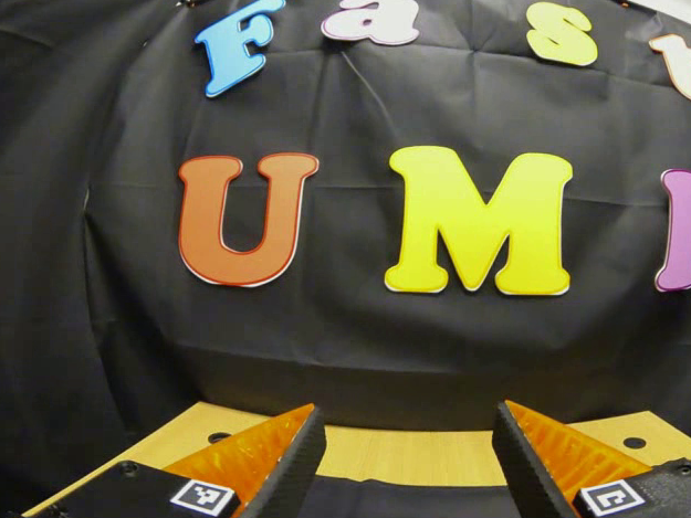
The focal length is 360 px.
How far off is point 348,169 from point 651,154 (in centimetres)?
63.5

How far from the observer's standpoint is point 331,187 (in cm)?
61.8

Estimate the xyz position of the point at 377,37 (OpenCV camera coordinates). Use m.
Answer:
(0.037, -0.509, 0.583)

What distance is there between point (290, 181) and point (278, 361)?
0.383m

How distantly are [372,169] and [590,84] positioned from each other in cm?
51.8

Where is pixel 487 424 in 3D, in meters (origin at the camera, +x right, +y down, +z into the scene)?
(0.269, 0.382, 0.595)

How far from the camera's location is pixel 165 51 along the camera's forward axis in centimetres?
66.0

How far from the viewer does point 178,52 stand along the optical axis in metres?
0.660

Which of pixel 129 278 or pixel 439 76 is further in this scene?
pixel 129 278

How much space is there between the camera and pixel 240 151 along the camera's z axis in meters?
0.643

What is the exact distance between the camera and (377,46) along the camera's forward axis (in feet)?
1.912

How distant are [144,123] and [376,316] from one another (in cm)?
70.5

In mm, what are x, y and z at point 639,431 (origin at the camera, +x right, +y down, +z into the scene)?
(544, 387, 425)

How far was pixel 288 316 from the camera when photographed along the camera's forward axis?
63.9 cm

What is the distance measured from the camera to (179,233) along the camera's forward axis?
0.670 m

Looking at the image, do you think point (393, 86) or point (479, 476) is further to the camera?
point (393, 86)

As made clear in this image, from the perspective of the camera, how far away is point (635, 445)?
0.380 m

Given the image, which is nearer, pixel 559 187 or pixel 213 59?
pixel 559 187

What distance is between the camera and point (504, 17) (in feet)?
1.787

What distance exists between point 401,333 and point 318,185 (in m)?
0.332

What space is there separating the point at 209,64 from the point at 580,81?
2.662ft

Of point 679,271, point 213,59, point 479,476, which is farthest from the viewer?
point 213,59

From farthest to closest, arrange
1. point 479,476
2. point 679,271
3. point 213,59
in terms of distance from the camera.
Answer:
point 213,59 > point 679,271 > point 479,476
